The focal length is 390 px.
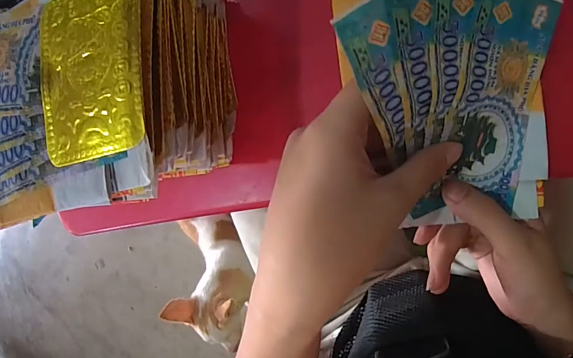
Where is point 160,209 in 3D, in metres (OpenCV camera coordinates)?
(-0.101, 0.021, 0.300)

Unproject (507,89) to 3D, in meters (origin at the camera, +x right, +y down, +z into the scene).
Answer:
(0.122, -0.057, 0.195)

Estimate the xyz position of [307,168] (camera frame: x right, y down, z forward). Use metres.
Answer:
(0.009, -0.004, 0.170)

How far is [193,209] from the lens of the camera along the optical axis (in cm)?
29.1

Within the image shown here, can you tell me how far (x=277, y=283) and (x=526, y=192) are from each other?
163 millimetres

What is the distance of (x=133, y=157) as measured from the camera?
18.3 cm

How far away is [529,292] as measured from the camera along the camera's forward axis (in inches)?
7.87

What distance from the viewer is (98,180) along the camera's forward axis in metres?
0.18

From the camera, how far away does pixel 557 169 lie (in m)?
0.20

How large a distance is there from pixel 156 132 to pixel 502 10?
18.6 centimetres

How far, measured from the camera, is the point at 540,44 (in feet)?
0.59

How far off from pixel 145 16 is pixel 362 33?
0.355ft

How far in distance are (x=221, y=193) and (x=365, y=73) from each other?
0.15 m

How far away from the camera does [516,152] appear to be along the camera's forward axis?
21.0 centimetres

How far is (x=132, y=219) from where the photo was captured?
310mm

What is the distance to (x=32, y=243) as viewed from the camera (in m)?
1.12
